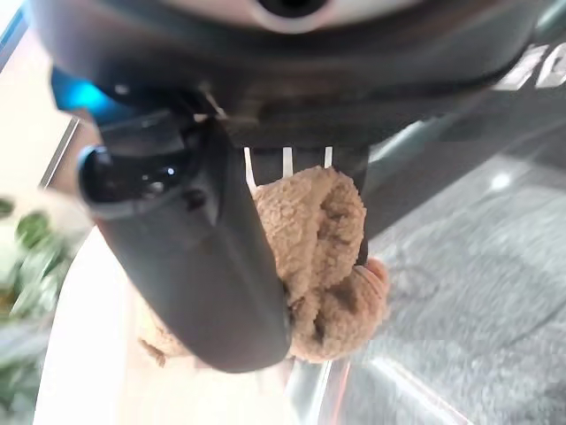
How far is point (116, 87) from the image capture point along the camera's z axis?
0.174ft

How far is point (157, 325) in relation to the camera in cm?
11.3

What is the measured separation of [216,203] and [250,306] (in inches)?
1.33

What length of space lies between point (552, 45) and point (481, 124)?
52 millimetres

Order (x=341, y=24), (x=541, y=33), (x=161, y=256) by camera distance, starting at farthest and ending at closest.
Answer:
(x=541, y=33)
(x=161, y=256)
(x=341, y=24)

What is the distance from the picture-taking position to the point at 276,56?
4.7 centimetres

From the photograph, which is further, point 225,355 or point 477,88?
point 225,355

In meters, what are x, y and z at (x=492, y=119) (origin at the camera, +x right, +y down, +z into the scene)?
(0.138, -0.066, 0.176)

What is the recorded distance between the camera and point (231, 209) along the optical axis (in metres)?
0.06

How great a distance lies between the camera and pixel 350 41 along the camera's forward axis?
0.04 meters

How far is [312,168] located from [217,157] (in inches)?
1.47

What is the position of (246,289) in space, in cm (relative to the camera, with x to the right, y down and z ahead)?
(-1.0, 2.0, 7.4)

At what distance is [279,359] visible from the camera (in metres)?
0.09

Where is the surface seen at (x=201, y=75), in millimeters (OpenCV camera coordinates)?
(-15, -27, 51)

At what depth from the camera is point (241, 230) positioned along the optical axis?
6.8cm

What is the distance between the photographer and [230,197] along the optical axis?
0.06m

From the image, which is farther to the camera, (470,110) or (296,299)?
(470,110)

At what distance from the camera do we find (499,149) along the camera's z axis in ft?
0.48

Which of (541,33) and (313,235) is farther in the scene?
(541,33)

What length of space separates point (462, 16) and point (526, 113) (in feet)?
0.57

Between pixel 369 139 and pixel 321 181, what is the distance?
0.02m

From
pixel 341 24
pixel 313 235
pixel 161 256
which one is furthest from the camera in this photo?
pixel 313 235

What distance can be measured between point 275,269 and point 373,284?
0.04 m
